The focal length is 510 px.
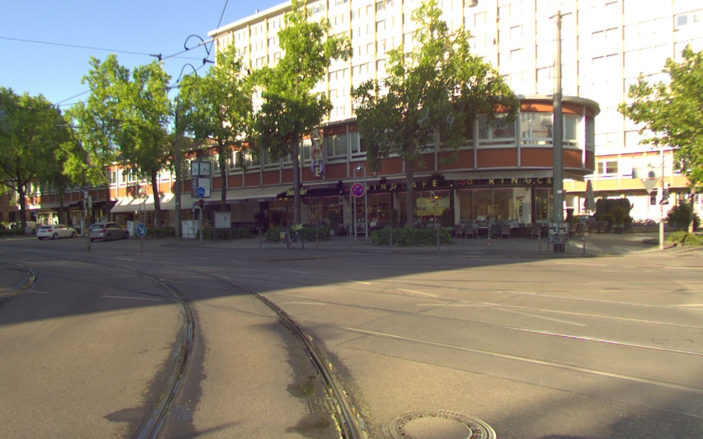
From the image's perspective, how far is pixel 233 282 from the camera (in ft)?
41.6

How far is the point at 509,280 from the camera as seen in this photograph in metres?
12.4

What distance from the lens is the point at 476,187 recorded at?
3178 centimetres

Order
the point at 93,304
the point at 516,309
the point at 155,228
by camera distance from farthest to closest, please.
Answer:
the point at 155,228
the point at 93,304
the point at 516,309

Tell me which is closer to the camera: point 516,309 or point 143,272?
point 516,309

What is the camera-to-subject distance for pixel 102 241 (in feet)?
132

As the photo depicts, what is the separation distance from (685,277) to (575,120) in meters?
20.8

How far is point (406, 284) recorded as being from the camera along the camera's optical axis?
11.9 metres

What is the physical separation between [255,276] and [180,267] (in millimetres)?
4908

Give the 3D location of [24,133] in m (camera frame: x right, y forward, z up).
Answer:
(-39.96, 58.68, 10.31)

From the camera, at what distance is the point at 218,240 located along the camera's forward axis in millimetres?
35877

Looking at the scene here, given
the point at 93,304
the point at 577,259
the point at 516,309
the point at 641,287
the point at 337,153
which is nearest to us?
the point at 516,309

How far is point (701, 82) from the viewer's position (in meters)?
26.3

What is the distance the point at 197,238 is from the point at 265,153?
8.83 meters

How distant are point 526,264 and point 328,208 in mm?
28097

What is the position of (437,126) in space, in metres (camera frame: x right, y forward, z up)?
(5.18, 31.12, 5.45)

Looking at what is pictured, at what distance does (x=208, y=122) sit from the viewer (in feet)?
122

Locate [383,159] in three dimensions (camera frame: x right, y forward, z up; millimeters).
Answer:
(1869, 30767, 3528)

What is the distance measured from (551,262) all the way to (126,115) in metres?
37.5

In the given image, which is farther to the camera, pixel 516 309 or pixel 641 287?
pixel 641 287

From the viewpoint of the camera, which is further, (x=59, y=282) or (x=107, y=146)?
(x=107, y=146)

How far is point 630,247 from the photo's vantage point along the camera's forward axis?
2544 cm

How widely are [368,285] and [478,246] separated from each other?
52.1 feet
